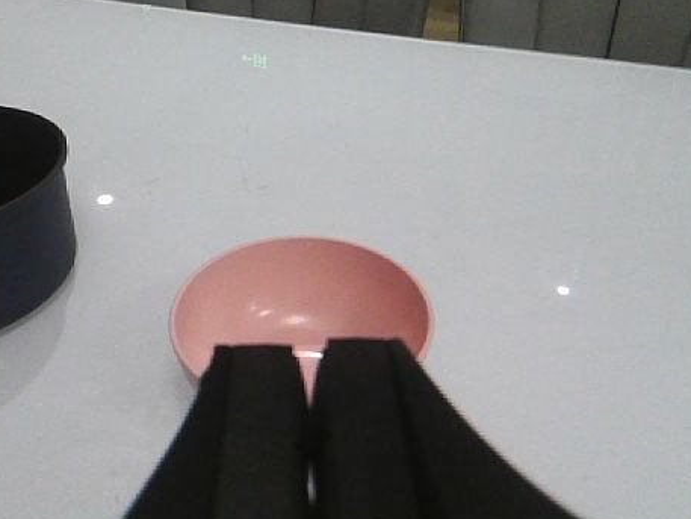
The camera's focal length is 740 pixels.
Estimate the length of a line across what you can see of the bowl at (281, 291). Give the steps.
Actual span ≈ 13.3 cm
Opposite edges: (174, 305), (432, 321)
Apparent span = √((432 - 174)² + (321 - 305)²) = 258 px
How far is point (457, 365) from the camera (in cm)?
42.8
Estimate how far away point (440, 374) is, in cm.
42.1
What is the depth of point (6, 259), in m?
0.430
